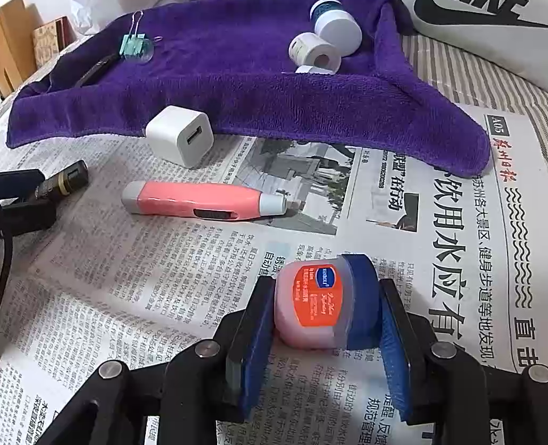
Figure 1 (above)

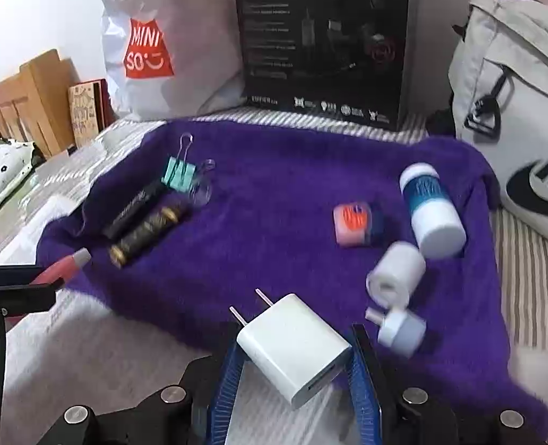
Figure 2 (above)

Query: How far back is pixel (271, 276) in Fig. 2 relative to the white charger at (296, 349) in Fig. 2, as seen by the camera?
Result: about 127 millimeters
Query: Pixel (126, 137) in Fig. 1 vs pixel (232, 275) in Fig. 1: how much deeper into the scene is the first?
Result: about 77 millimeters
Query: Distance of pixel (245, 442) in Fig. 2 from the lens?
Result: about 147 millimeters
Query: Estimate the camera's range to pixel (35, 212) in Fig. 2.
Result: about 334 millimeters
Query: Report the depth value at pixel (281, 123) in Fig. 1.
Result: about 180 millimeters
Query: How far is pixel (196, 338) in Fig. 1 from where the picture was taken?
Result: about 117 millimeters
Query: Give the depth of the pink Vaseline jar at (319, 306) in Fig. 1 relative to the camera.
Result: about 104 millimeters
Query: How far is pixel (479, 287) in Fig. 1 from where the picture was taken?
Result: about 115 millimeters
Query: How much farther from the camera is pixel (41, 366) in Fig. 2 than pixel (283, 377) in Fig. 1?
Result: 78 millimeters
